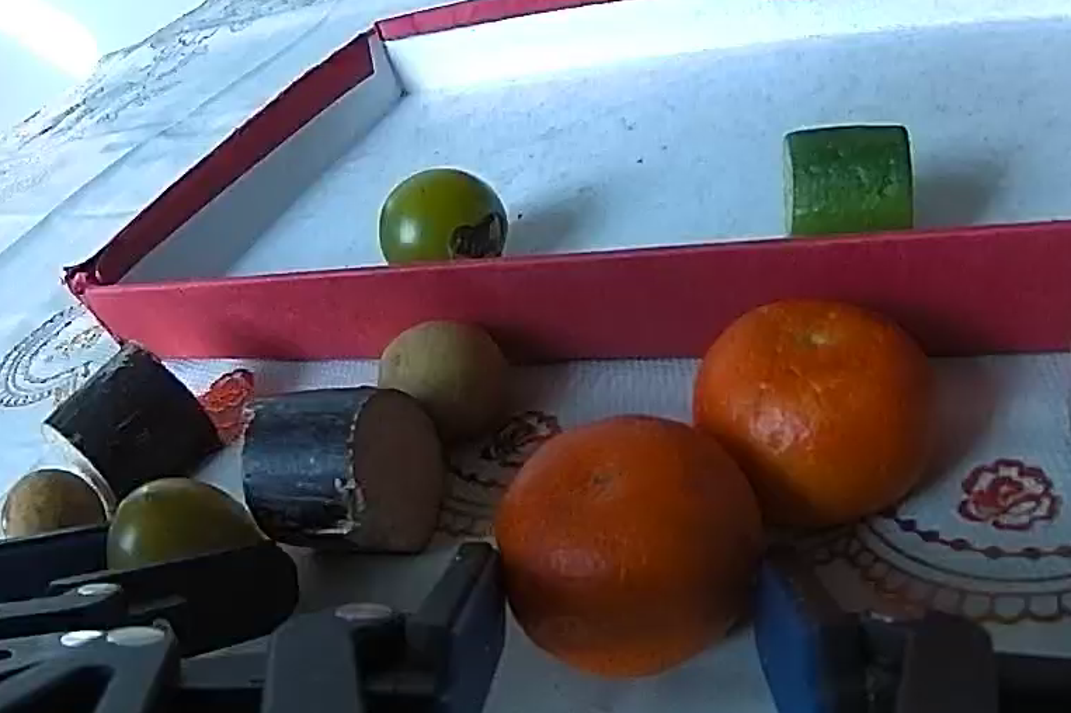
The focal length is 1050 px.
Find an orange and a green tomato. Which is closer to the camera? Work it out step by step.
Orange: at (630, 522), depth ~ 13.5 cm
Green tomato: at (435, 211), depth ~ 27.0 cm
Comparison: 13.5 < 27.0
Answer: orange
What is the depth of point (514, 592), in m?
0.139
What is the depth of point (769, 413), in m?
0.174
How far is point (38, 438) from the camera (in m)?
0.290
